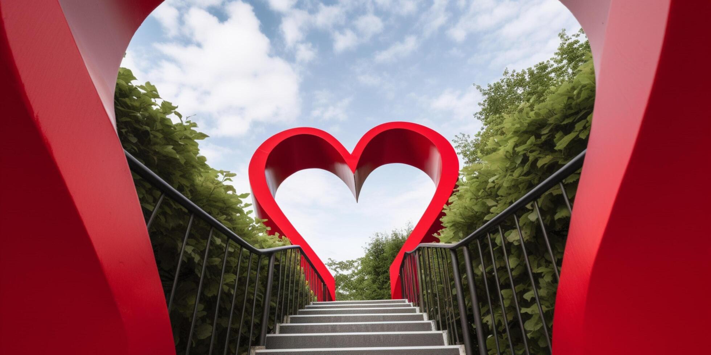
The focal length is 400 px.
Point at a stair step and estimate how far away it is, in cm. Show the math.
Pixel: (354, 339)
Edges: (267, 341), (444, 338)
Size in pixels = √((444 - 267)² + (341 - 338)²) = 177 px
Real size ≈ 153.5 cm
Depth = focal length × real size / size in pixels = 400 × 153.5 / 177 = 346.9 cm
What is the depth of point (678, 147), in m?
1.984
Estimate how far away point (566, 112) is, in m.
2.764
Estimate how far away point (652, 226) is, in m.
2.078
